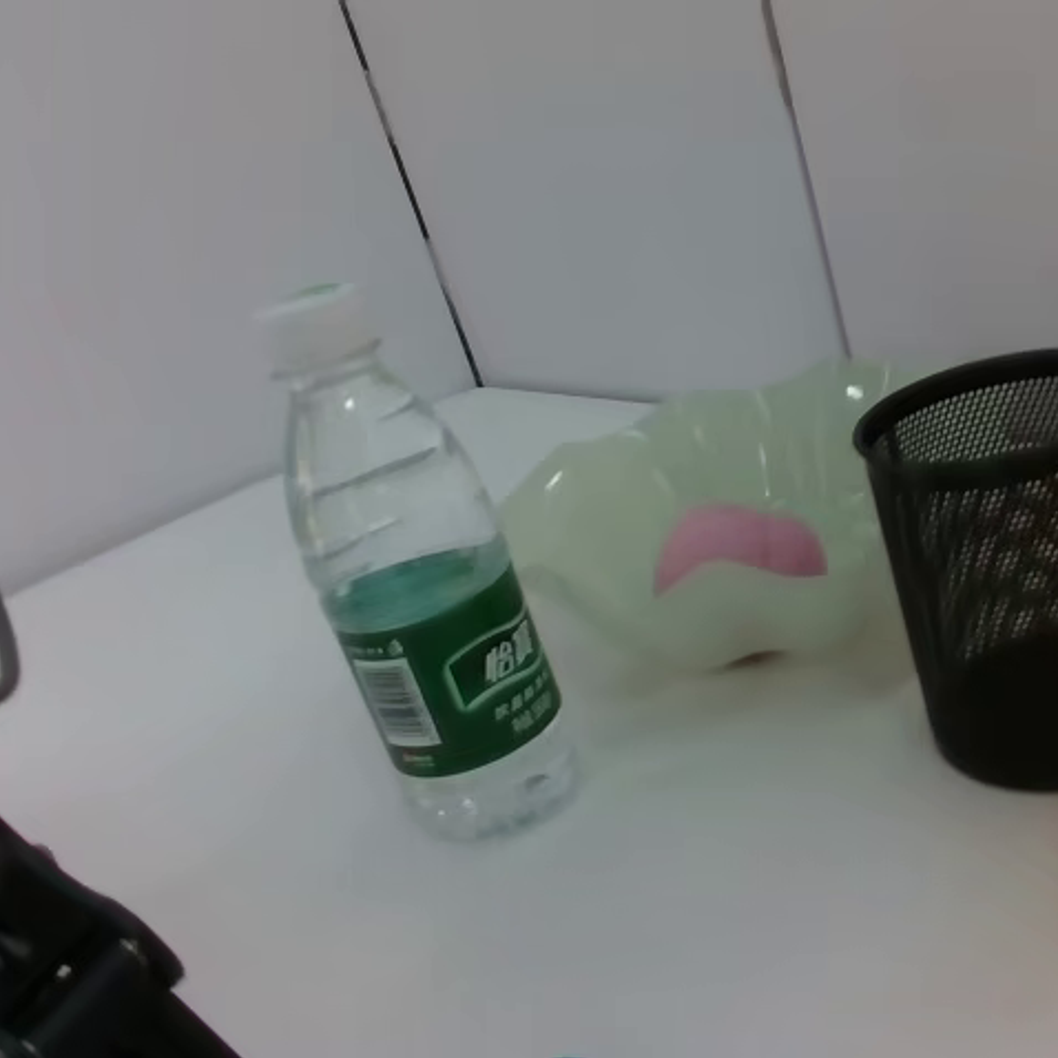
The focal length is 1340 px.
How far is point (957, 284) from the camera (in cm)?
61.1
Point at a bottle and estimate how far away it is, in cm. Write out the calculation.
Location: (421, 642)
Edge pixels: (291, 299), (526, 825)
Size in pixels = √((526 - 291)² + (825 - 299)²) = 576 px
Actual size ≈ 17.8 cm
Distance from the camera = focal length × actual size / size in pixels = 1340 × 17.8 / 576 = 41.4 cm
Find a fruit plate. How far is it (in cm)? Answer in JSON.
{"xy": [709, 554], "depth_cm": 47.7}
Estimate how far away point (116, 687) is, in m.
0.637
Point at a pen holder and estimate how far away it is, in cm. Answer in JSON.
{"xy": [1030, 574], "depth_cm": 35.1}
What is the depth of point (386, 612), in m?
0.401
